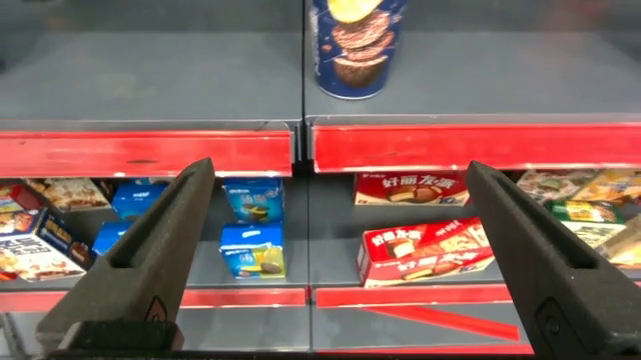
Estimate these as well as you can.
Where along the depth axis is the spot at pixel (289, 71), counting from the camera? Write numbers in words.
Twelve inches
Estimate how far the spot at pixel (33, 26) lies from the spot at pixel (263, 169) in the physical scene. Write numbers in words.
Thirteen inches
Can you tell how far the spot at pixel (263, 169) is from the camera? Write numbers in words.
Eleven inches
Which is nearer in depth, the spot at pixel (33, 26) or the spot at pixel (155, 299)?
The spot at pixel (155, 299)
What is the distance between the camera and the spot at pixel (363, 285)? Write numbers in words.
Twenty-three inches
